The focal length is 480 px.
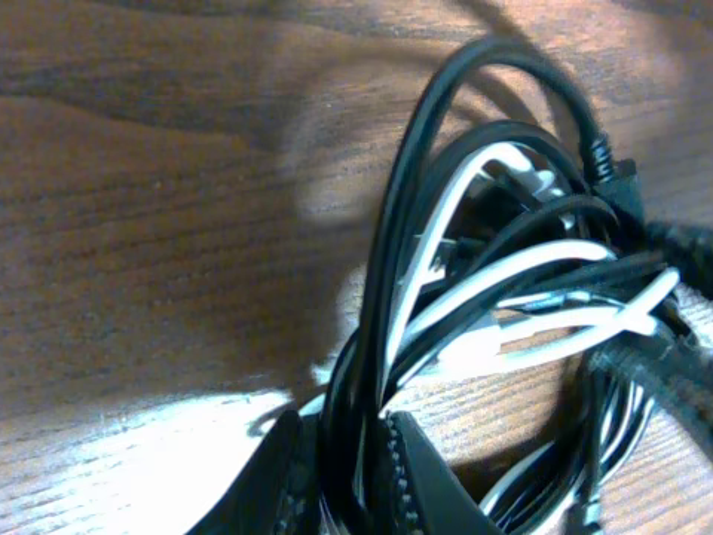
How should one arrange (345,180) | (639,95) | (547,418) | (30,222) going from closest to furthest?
1. (30,222)
2. (345,180)
3. (639,95)
4. (547,418)

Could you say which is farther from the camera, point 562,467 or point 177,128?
point 562,467

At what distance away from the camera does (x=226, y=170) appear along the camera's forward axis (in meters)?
0.090

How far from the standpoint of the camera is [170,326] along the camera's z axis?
9.3 cm

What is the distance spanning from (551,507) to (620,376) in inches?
1.72

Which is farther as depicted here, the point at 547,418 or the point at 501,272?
the point at 547,418

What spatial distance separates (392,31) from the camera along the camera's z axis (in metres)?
0.095

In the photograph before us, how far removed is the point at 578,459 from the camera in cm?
14.5

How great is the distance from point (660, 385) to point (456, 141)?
7.5cm

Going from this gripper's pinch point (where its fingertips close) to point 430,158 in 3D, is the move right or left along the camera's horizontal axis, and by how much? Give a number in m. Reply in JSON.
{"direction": "right", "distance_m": 0.019}

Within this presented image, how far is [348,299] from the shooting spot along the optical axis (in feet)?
0.355

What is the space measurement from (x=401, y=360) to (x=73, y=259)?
0.063 meters

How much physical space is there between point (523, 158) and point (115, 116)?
83mm

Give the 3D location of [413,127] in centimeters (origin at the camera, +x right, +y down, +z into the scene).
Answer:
(1.2, -2.8, 9.8)

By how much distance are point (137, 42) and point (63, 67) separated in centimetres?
1.2

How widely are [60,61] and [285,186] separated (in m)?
0.042

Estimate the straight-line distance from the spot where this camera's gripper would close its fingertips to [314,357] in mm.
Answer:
20

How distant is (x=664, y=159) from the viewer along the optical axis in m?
0.138

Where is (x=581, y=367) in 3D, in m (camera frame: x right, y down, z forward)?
(0.068, 0.030, 0.147)

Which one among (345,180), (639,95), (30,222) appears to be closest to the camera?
(30,222)

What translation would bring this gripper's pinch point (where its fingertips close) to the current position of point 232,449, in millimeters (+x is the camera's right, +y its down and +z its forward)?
(-25, 7, 11)

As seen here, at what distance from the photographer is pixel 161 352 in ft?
0.308

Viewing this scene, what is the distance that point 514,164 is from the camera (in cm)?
10.8

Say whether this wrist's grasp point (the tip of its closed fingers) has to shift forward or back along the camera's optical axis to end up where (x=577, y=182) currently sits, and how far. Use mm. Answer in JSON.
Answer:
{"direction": "forward", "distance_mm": 20}

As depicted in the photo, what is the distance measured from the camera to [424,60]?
0.100 m

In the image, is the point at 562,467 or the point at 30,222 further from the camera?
the point at 562,467

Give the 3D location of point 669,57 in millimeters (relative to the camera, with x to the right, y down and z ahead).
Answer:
(83, -56, 128)
